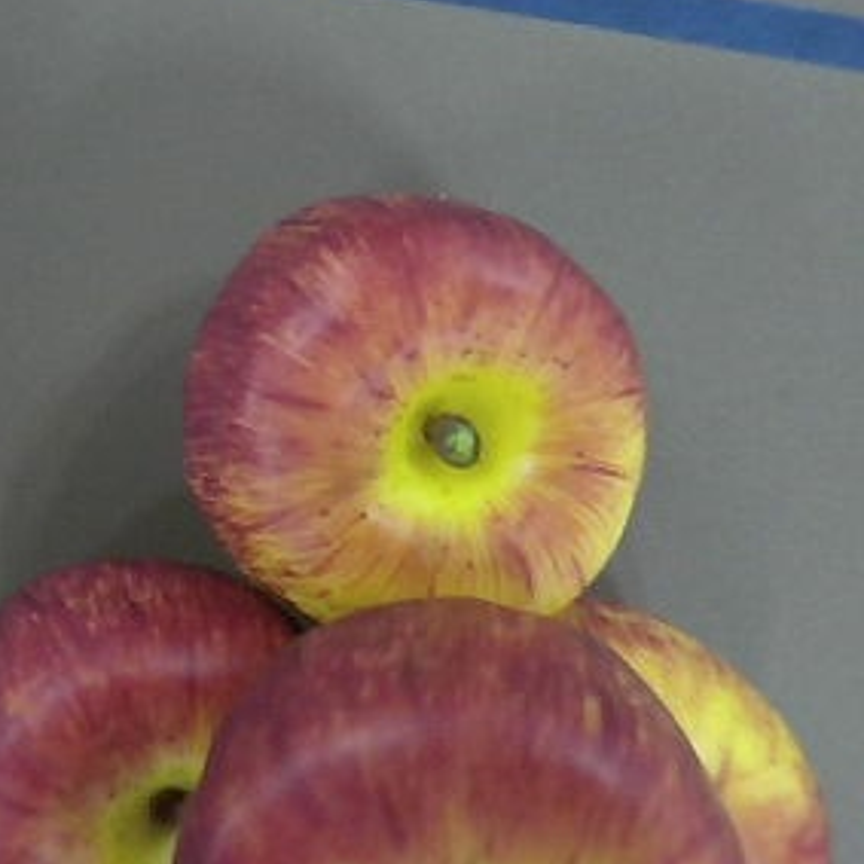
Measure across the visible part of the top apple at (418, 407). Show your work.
Actual size: about 7.2 cm
Opposite edges: (187, 407), (642, 407)
Size in the image = 642 - 187 = 455 px
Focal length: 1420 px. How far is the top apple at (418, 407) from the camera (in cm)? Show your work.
Depth = focal length * actual size / size in the image = 1420 * 7.2 / 455 = 22.5 cm
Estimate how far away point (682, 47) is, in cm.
27.7
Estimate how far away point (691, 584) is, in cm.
28.6
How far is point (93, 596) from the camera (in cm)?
23.6
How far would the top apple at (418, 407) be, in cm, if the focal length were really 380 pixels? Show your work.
Depth = focal length * actual size / size in the image = 380 * 7.2 / 455 = 6.0 cm
